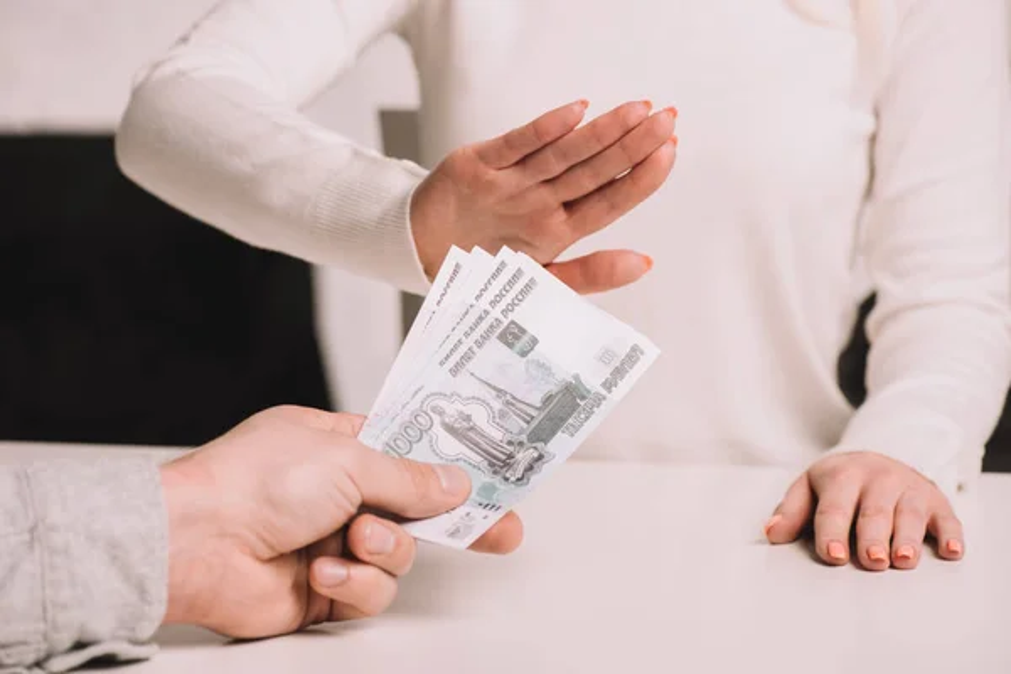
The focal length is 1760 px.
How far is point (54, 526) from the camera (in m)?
0.589
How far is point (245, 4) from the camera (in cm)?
98.8
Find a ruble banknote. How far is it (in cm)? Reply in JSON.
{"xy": [501, 383], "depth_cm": 69.9}
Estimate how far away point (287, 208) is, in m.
0.873
